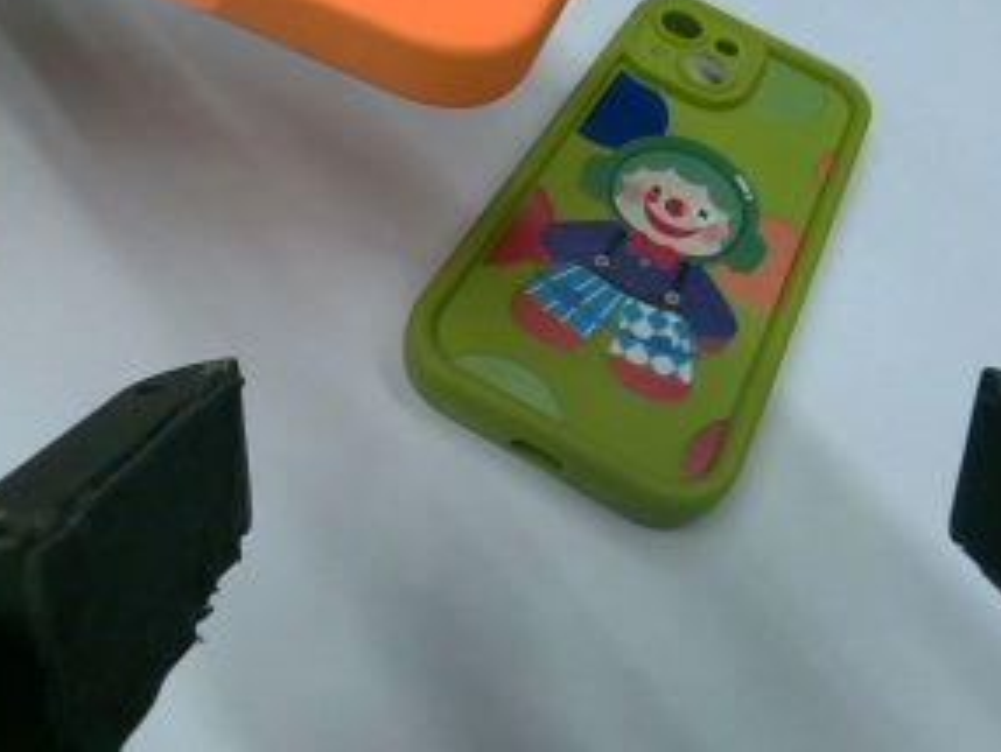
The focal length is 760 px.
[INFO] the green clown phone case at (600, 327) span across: 2.9 in
